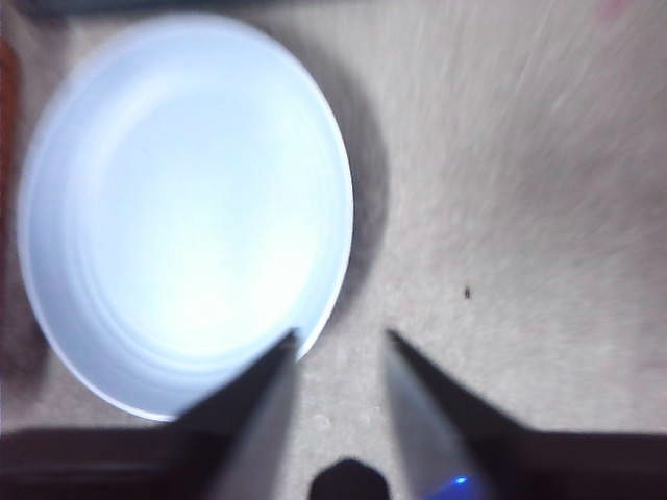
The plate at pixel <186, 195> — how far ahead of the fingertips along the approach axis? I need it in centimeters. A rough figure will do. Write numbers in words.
fifteen centimetres
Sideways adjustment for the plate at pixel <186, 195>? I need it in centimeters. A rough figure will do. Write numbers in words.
left nine centimetres
